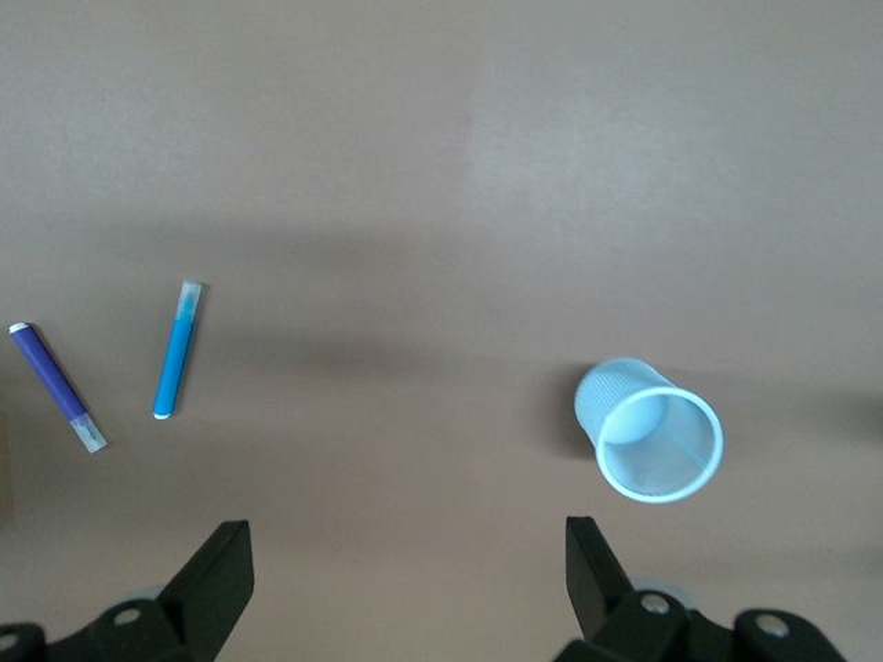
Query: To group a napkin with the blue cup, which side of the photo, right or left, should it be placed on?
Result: right
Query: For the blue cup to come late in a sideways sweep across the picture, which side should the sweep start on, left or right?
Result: left
